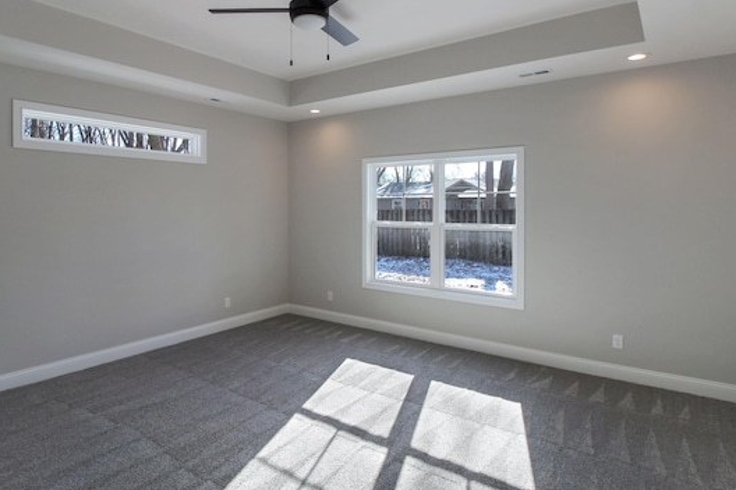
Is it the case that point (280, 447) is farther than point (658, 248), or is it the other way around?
point (658, 248)

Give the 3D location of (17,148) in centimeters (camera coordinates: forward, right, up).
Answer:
(338, -290, 80)

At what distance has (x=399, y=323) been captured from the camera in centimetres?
510

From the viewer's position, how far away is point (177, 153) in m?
4.59

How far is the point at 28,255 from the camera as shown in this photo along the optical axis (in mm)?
3480

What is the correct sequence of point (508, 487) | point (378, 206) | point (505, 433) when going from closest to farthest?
1. point (508, 487)
2. point (505, 433)
3. point (378, 206)

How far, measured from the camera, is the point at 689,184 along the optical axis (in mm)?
3538

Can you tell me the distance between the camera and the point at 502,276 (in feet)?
14.8

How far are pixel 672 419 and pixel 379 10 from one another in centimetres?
359

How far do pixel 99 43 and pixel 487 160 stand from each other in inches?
143

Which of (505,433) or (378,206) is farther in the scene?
(378,206)

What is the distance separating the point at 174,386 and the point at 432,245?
2966 mm

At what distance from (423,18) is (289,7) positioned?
1074mm

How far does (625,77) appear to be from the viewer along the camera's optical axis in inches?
147

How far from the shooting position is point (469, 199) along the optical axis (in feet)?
15.4

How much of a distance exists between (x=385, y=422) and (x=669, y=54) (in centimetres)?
347

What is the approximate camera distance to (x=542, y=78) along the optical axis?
395 centimetres

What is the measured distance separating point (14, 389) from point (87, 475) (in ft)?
5.60

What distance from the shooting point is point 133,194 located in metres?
4.20

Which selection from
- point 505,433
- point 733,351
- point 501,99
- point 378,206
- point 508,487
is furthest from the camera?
point 378,206

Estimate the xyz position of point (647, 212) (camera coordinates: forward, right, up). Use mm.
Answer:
(3689, 2297, 272)

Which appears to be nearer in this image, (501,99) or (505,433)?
(505,433)

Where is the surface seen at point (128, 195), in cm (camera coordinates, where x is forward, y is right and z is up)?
(417, -240, 50)
